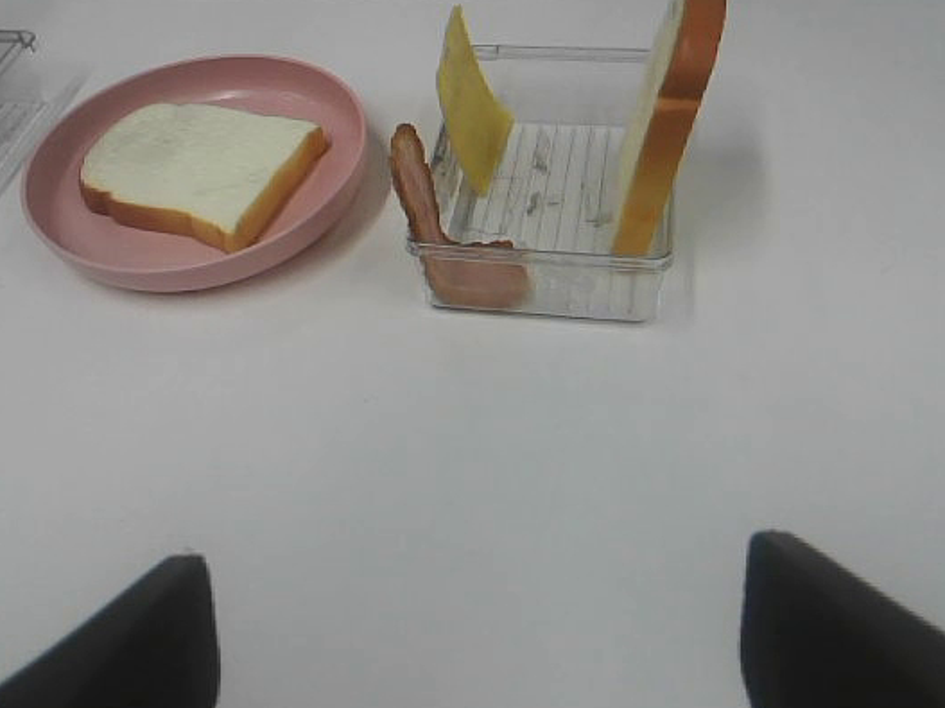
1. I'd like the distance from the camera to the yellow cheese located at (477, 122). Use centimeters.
About 54.1 centimeters.
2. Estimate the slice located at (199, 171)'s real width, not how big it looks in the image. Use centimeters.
About 12.8 centimeters.
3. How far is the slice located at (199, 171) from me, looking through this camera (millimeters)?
About 531 millimeters.
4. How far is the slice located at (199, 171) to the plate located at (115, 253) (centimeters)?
About 6.8 centimeters.
